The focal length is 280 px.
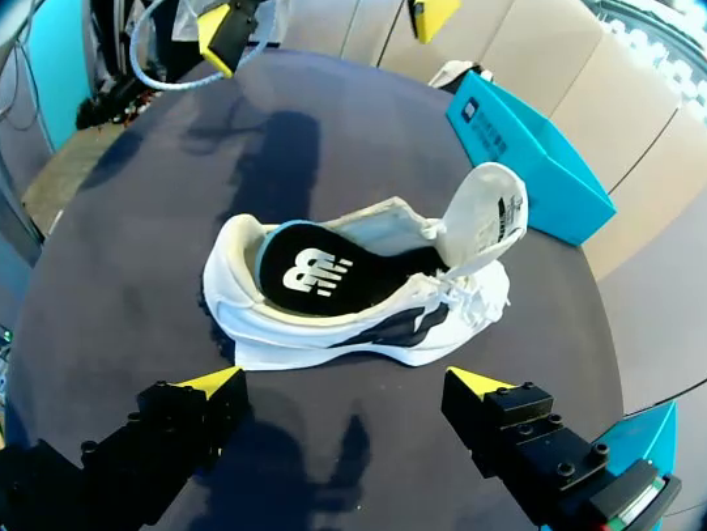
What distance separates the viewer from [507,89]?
4.963 feet

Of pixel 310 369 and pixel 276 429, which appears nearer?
pixel 276 429

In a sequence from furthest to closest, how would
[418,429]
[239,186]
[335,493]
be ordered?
[239,186]
[418,429]
[335,493]

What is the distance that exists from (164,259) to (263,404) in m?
0.168

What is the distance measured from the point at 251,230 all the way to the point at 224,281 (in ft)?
0.104

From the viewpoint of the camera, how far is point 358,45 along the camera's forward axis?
54.91 inches

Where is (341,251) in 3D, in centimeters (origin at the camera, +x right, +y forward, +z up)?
(-0.8, 19.5, 1.0)

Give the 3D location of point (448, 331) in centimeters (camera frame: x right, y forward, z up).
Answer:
(8.3, 22.4, -5.7)

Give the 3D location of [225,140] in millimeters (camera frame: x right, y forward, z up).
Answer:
(-181, 334, 180)

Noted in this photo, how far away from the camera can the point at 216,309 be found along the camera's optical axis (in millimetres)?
146

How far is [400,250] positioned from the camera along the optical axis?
0.706 ft

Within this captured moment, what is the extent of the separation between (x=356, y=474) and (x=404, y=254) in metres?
0.187

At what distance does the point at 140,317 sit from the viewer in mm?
190

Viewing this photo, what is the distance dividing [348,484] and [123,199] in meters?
0.386

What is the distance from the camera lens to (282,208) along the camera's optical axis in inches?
11.69

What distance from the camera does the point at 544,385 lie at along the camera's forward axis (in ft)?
0.887

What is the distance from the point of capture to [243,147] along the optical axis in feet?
1.102

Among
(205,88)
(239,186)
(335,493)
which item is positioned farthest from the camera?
(205,88)

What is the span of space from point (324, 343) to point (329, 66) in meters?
0.728

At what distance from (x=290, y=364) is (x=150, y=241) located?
19.3 cm

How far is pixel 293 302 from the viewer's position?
171 millimetres

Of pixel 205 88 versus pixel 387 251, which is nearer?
pixel 387 251

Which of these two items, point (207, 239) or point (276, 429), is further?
point (207, 239)
